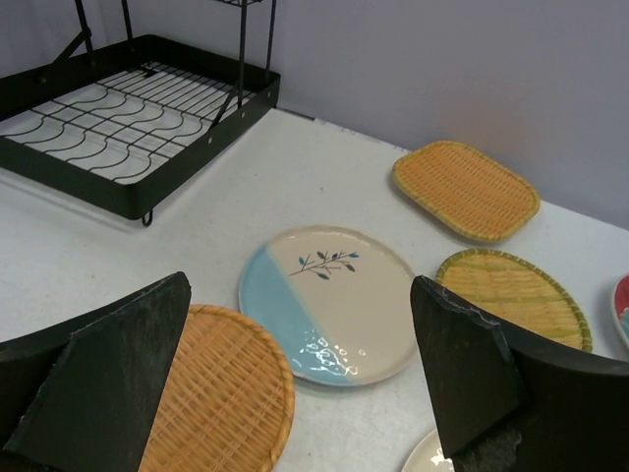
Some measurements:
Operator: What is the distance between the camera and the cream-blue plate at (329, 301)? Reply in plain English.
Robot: I'd estimate 41.9 cm.
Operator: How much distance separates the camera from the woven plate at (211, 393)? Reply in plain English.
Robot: 32.8 cm or so.
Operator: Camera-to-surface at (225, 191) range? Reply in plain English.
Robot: 52.6 cm or so.
